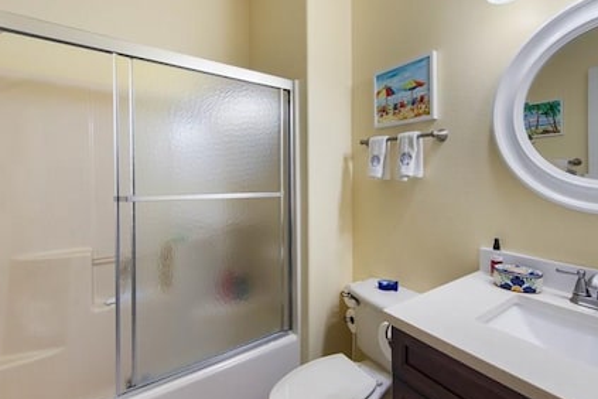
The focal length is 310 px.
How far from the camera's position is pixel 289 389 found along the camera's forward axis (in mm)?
1274

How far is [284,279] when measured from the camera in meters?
1.83

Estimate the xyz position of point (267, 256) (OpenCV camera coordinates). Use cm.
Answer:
(-15, 30, 181)

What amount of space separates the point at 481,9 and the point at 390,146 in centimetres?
70

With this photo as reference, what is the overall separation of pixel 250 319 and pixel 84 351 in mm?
849

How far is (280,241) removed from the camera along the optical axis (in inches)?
71.3

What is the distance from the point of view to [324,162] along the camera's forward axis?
171 centimetres

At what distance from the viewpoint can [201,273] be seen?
5.51 feet

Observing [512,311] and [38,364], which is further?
[38,364]

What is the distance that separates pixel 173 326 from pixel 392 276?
1.08 metres

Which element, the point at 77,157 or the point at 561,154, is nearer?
the point at 561,154

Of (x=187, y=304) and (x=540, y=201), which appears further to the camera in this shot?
(x=187, y=304)

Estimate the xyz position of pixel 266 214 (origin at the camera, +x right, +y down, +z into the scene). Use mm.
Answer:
(-155, 65, 1777)

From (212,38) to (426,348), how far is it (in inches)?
86.7

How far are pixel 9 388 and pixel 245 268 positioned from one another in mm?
1147

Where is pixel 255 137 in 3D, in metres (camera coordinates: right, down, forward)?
(-0.21, -0.34, 1.68)

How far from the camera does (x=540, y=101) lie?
0.94m

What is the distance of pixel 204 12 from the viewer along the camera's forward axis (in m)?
2.08

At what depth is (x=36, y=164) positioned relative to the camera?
1.74 metres

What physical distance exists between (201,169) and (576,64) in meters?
1.56

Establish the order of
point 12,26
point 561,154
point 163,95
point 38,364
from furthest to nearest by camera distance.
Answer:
point 38,364 > point 163,95 > point 12,26 > point 561,154

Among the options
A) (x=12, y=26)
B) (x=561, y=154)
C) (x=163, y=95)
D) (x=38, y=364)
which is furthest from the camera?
(x=38, y=364)

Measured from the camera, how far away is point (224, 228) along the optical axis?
5.54ft
